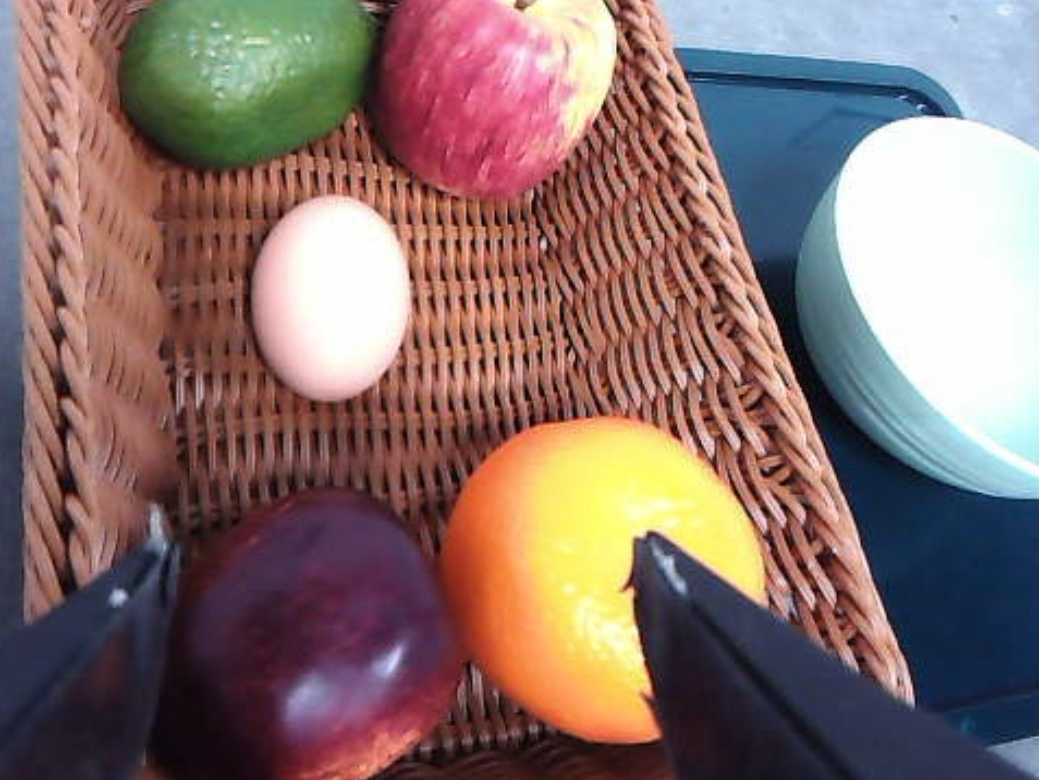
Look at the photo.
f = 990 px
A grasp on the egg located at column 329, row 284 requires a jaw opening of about 4.3 cm.
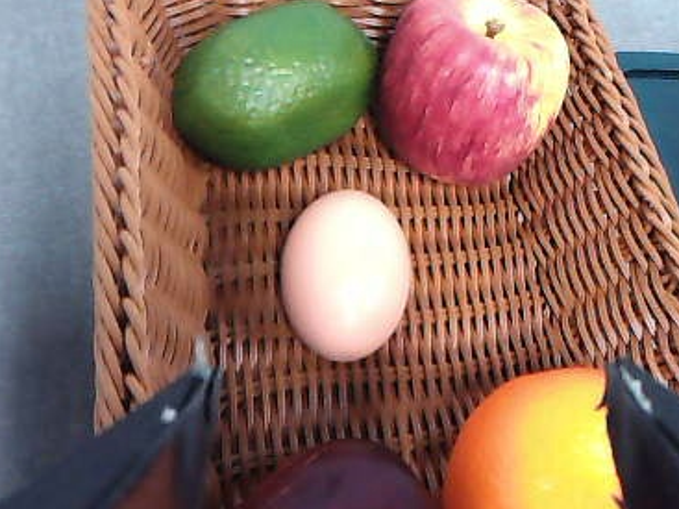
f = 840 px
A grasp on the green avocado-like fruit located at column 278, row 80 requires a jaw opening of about 7.3 cm.
